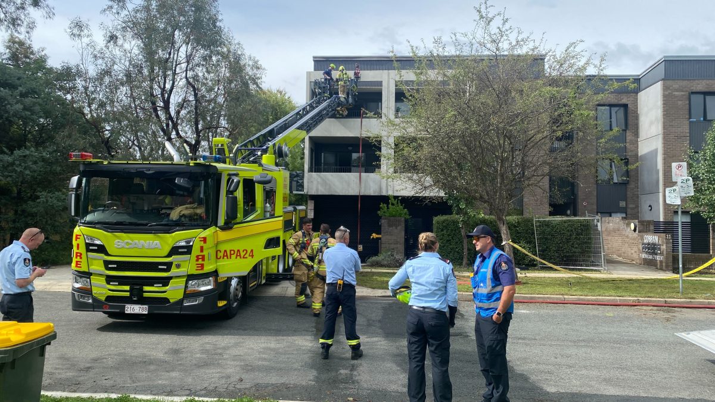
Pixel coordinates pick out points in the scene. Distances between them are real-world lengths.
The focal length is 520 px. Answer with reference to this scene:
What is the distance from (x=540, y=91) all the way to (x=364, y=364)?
28.6 feet

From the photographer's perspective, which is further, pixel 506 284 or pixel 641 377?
pixel 641 377

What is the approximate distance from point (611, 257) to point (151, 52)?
19.3 meters

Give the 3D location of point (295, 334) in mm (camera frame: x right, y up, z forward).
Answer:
(-979, -2097, 8203)

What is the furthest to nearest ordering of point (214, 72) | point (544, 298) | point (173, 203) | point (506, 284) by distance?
1. point (214, 72)
2. point (544, 298)
3. point (173, 203)
4. point (506, 284)

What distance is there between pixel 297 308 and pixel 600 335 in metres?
5.40

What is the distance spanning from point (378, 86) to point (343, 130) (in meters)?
2.91

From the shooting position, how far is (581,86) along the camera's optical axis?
47.8 feet

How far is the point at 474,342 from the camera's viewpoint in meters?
7.74

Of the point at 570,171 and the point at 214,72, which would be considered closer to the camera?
the point at 570,171

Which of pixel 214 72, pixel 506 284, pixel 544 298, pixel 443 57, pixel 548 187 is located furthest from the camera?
pixel 548 187

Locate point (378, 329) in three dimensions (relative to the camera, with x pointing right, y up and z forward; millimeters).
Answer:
(351, -2124, 8656)

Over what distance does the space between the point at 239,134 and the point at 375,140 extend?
5.16 meters

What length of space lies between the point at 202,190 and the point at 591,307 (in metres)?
8.13

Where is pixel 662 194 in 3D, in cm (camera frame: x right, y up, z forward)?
(1342, 29, 2298)

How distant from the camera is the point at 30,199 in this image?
721 inches

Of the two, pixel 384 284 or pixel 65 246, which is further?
pixel 65 246

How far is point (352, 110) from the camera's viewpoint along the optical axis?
2573 centimetres

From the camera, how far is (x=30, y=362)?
4.16 metres

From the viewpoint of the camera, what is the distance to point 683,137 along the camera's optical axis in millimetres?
23000

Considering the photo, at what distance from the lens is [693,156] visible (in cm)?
2011

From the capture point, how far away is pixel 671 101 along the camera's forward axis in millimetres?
23000

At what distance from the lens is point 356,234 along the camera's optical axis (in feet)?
85.3
